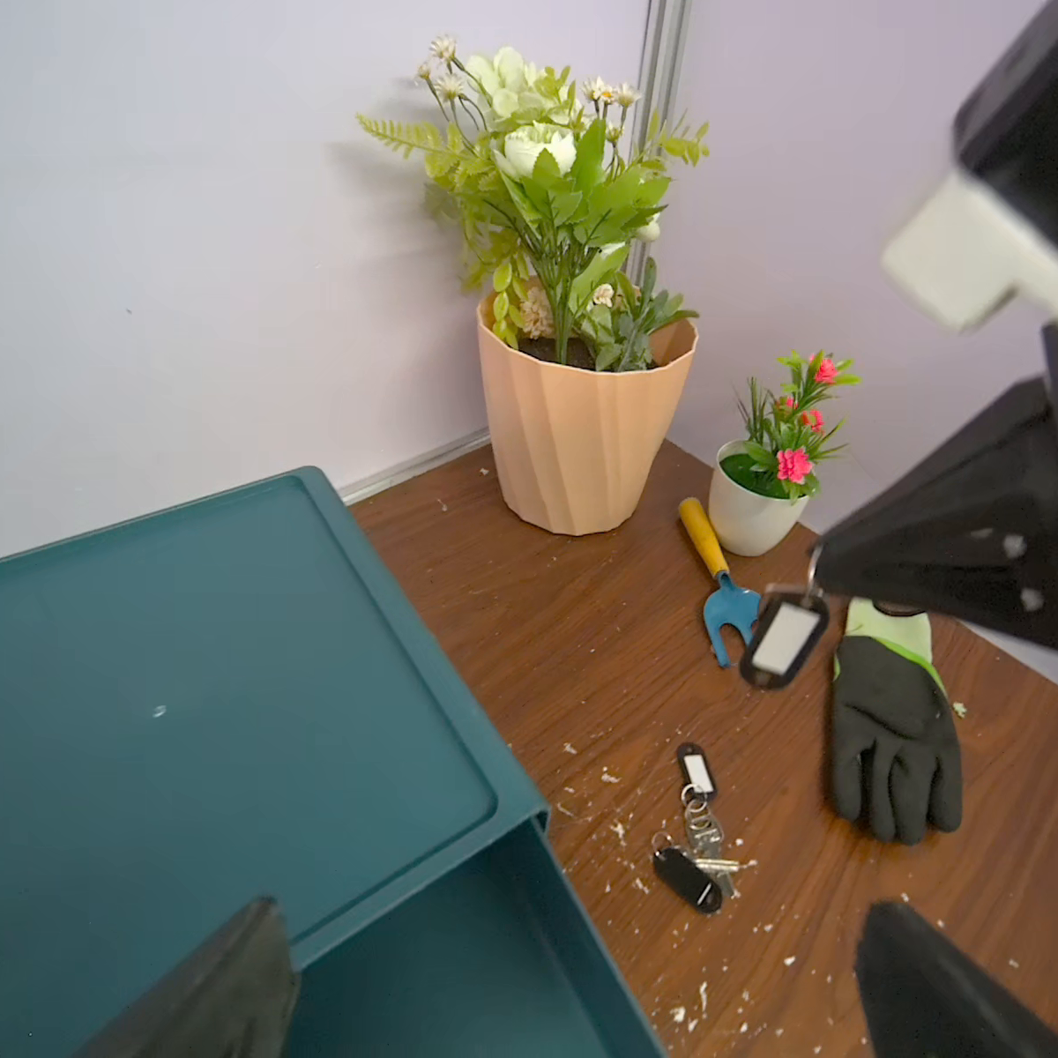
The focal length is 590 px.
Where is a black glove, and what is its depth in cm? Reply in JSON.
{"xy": [895, 729], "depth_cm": 47.4}
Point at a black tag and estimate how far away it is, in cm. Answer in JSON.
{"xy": [789, 629], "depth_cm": 22.4}
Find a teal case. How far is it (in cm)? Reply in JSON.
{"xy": [153, 721], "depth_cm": 19.5}
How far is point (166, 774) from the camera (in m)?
0.185
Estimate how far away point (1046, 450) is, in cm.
15.3
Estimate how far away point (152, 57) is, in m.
0.360
